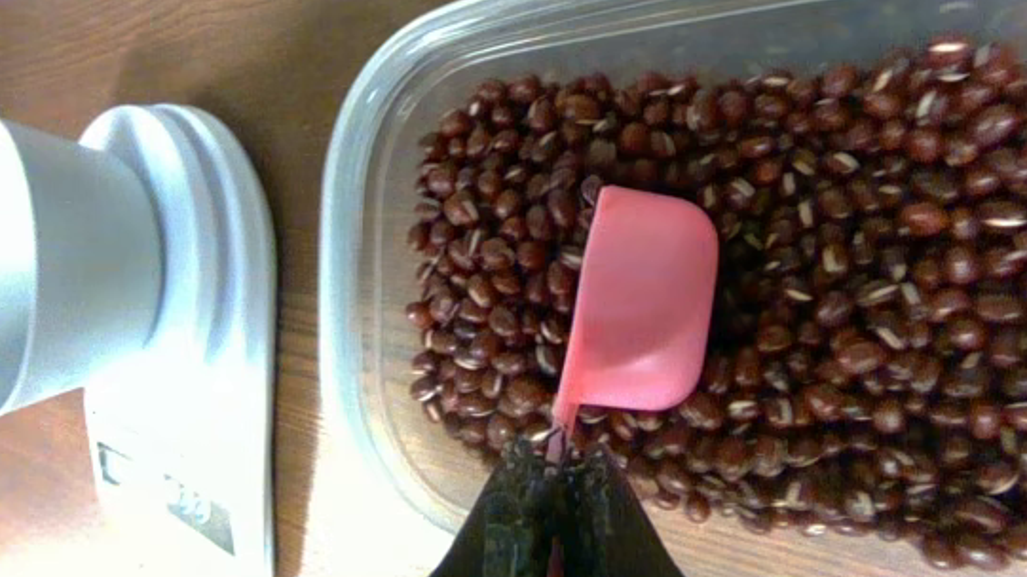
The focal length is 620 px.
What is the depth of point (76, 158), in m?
0.24
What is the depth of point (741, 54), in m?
0.12
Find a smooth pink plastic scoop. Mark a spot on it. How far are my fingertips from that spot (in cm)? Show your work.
Where the fingertips would meet: pixel (568, 474), depth ≈ 9.5 cm
Smooth pink plastic scoop: pixel (640, 327), depth ≈ 11.6 cm
Ahead = object depth - fingertip depth = 11.6 - 9.5 = 2.1 cm
Right of the fingertips ≈ 1.3 cm
Down from the fingertips ≈ -2.0 cm
Total distance = √(ahead² + right² + down²) = √(2.1² + 1.3² + (-2.0)²) = 3.2 cm
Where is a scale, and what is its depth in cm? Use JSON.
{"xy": [181, 401], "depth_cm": 27.7}
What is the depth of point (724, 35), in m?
0.12
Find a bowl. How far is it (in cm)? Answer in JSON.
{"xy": [703, 0], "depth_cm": 10.7}
